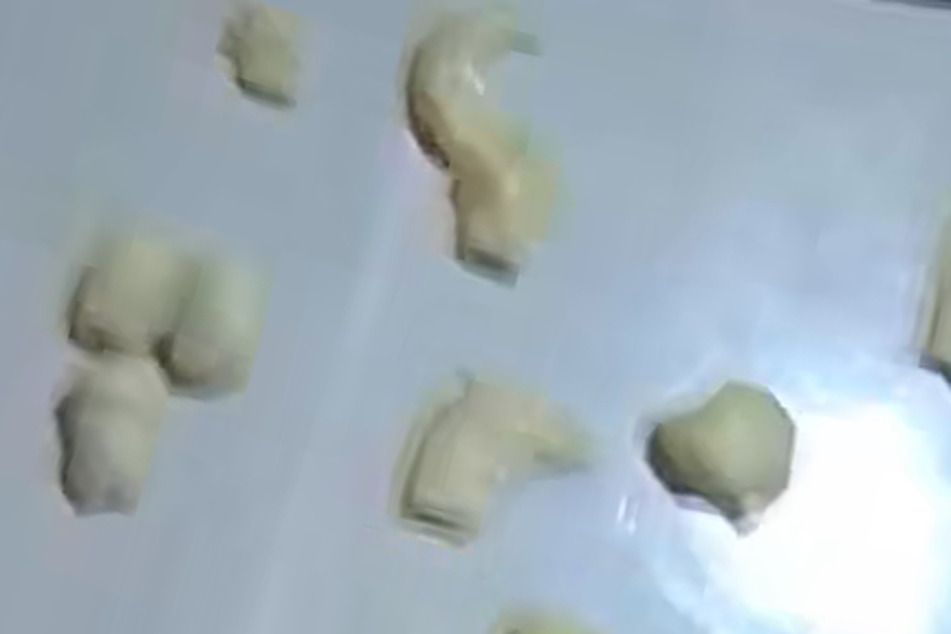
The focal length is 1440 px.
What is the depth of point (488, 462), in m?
0.429
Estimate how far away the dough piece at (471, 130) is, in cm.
47.3
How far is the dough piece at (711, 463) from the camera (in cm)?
43.2
